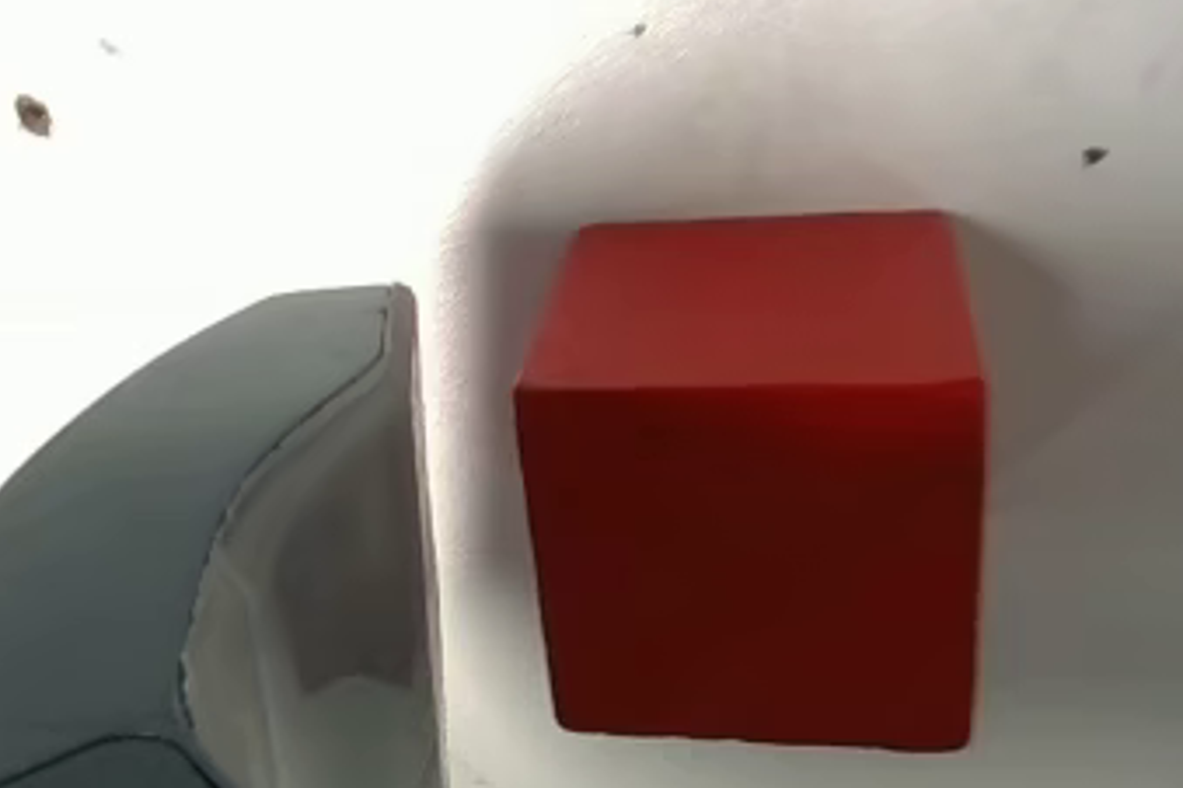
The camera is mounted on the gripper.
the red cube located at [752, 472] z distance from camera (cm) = 11.8
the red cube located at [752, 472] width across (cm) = 3.9
